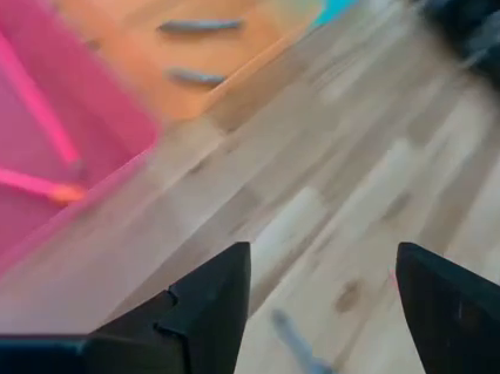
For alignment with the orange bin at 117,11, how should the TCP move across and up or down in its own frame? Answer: left by 17.6 centimeters, then up by 9.7 centimeters
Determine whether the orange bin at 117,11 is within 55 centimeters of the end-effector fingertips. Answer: yes
